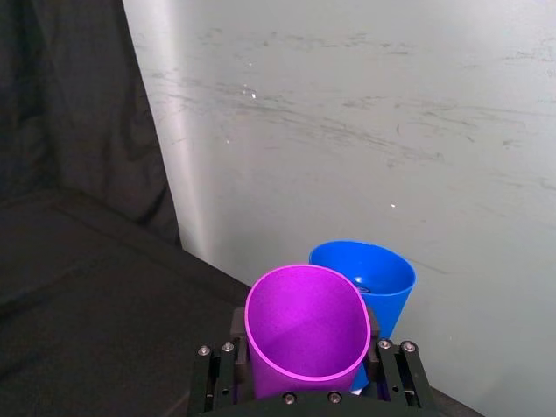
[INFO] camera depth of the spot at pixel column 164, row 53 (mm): 822
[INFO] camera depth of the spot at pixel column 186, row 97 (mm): 830
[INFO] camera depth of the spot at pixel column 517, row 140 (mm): 432
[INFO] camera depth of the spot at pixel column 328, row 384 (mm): 124
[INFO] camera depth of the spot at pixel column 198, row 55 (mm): 754
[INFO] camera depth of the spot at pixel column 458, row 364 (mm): 613
